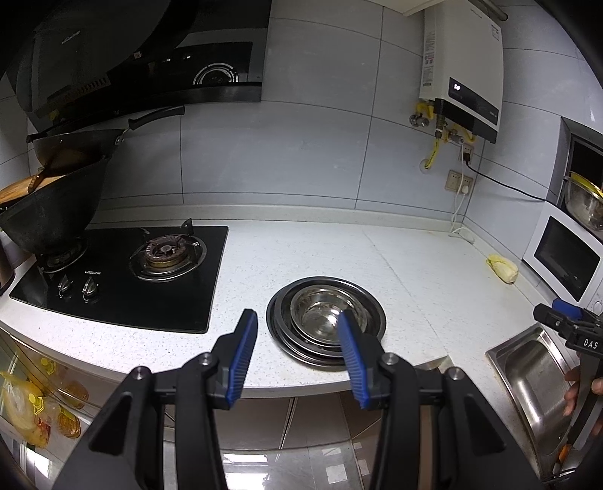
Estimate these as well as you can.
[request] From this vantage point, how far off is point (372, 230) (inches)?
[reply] Depth: 31.1 inches.
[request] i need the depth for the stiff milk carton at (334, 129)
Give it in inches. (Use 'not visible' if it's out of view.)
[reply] not visible
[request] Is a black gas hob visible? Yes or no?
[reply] yes
